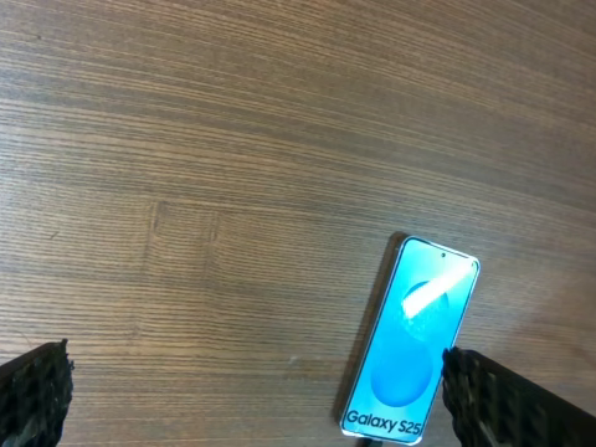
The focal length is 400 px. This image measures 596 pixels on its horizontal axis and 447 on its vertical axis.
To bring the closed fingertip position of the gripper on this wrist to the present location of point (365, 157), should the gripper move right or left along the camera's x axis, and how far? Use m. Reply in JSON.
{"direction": "right", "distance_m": 0.054}

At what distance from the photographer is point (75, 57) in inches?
8.25

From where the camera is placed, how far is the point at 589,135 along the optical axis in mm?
349

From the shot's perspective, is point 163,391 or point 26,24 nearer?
point 26,24

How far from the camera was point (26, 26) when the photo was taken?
7.88 inches

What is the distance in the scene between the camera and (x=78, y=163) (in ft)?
0.705

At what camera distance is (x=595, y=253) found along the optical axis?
0.364 m

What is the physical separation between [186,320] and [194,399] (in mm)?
52

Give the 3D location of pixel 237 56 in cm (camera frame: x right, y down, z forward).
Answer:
(-3.7, -10.1, 24.1)

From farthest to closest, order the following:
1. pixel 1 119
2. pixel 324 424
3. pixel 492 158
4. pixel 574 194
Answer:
pixel 574 194, pixel 492 158, pixel 324 424, pixel 1 119

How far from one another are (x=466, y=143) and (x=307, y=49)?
0.137 metres

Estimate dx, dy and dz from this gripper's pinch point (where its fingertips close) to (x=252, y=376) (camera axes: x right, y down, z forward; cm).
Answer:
(-2.1, 6.7, 16.8)

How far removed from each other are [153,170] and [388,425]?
240mm

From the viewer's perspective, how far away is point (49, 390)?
83 mm

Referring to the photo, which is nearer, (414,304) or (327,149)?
(327,149)

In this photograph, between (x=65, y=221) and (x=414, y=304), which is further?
(x=414, y=304)

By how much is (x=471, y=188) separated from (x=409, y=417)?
17.5cm

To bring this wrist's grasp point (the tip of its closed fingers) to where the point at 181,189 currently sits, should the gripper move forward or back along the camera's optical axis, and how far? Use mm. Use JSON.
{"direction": "forward", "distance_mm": 142}

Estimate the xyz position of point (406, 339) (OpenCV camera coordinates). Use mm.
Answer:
(77, 83, 294)

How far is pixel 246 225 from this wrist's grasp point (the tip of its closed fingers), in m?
0.163

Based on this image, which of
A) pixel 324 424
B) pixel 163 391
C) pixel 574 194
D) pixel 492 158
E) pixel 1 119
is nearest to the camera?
pixel 1 119

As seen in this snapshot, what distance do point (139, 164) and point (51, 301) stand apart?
92 millimetres

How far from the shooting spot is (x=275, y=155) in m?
0.255

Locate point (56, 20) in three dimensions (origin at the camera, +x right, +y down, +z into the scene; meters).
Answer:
(-0.130, -0.109, 0.205)

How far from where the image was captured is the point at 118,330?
230mm

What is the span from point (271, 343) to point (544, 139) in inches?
10.43

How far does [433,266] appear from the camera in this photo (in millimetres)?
295
